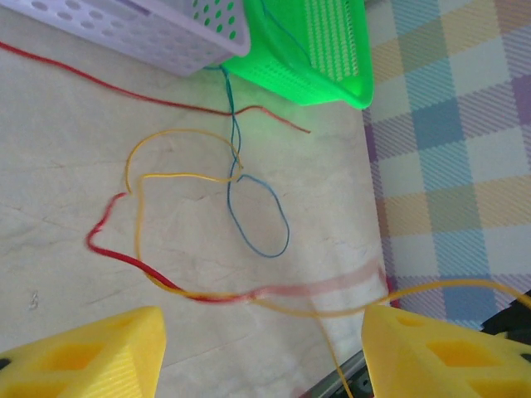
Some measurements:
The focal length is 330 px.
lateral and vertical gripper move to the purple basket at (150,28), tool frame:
left 8.2 cm, then up 8.2 cm
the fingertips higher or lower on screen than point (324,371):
higher
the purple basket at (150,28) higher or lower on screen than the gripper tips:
higher
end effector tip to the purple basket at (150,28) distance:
23.4 cm
